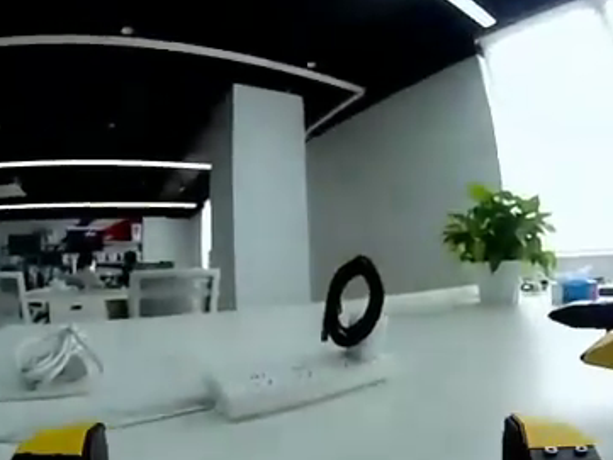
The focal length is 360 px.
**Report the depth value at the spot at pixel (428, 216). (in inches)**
111.8 inches

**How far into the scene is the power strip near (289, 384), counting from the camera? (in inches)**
12.9 inches

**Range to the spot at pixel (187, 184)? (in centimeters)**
542.0 centimeters

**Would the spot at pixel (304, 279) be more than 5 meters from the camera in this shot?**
No

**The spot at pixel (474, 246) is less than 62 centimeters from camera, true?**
No

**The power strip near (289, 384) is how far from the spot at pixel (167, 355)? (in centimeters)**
30.1 centimeters

